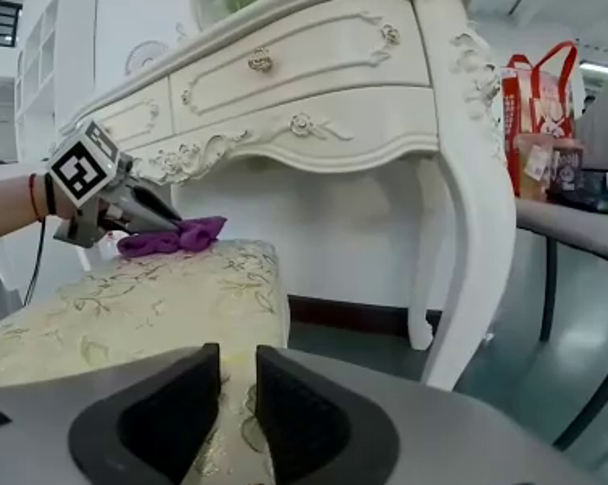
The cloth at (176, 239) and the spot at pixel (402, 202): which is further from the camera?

The spot at pixel (402, 202) is farther.

